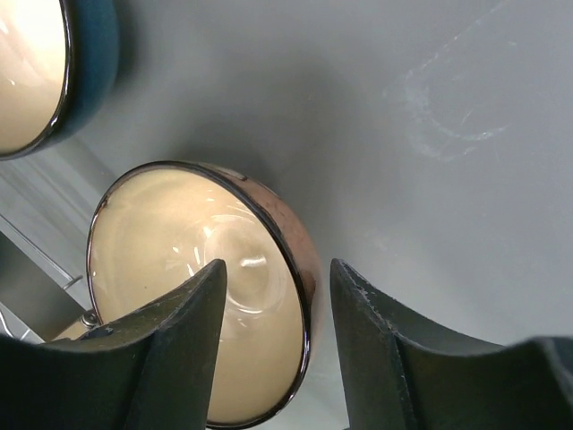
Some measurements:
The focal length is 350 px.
Q1. closer to camera: the point at (516, 34) or the point at (10, 187)?
A1. point at (516, 34)

Q2. closer to camera: the point at (95, 38) or the point at (163, 32)?
A2. point at (95, 38)

Q3. closer to camera: the point at (528, 59) or the point at (243, 243)?
A3. point at (528, 59)

Q4. How far away from the viewer does the point at (86, 107) sit? (Unit: inches) Leave out the unit.
A4. 6.3

Q5. I need the actual distance from the point at (10, 187) to the point at (163, 32), not the on-screen one. (Unit: inches) Leave out the unit.
A5. 6.9

